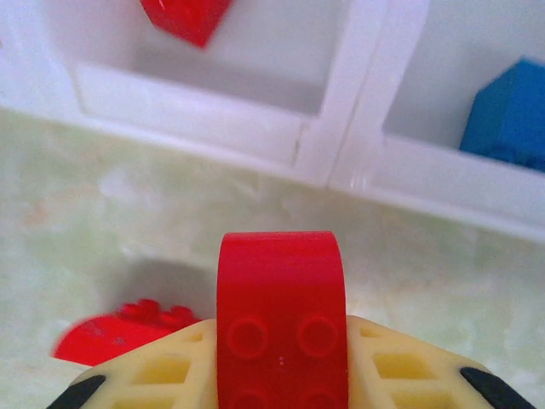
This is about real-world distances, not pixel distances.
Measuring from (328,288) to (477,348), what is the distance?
0.124 m

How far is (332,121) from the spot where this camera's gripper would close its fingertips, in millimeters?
72

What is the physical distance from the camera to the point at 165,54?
17.2 cm

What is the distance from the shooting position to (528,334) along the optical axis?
0.155 metres

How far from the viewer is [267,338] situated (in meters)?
0.074

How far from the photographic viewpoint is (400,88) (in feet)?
0.550

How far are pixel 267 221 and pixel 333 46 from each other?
3.79 inches

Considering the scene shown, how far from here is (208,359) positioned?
2.71 inches

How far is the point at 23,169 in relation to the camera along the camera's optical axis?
0.168m

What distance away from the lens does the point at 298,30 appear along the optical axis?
17.3cm

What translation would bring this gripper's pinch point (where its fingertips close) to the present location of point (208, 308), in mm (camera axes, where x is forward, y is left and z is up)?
(66, 34, -13)

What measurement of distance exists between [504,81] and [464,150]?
0.108 feet

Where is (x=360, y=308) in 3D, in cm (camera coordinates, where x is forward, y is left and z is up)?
(15.8, -4.1, -4.9)

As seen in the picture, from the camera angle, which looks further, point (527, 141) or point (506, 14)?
point (506, 14)

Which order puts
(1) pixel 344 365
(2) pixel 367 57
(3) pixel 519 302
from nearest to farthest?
1. (1) pixel 344 365
2. (2) pixel 367 57
3. (3) pixel 519 302

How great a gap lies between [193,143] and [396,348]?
103 mm

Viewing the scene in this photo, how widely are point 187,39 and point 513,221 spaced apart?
171 mm

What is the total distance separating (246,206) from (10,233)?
0.119m

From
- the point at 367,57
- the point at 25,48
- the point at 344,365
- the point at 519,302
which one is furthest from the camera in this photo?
the point at 519,302

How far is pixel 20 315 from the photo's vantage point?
0.521 ft

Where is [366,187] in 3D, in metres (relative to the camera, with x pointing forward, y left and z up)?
(0.132, -0.036, 0.007)

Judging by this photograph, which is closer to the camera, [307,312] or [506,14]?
[307,312]

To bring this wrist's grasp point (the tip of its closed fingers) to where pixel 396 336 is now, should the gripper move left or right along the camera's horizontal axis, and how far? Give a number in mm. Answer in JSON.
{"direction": "right", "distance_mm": 27}

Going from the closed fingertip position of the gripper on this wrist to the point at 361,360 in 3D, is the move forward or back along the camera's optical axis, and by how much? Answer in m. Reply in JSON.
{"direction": "back", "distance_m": 0.026}

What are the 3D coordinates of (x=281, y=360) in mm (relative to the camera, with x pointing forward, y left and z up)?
(73, -1, -34)

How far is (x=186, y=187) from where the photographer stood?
166 mm
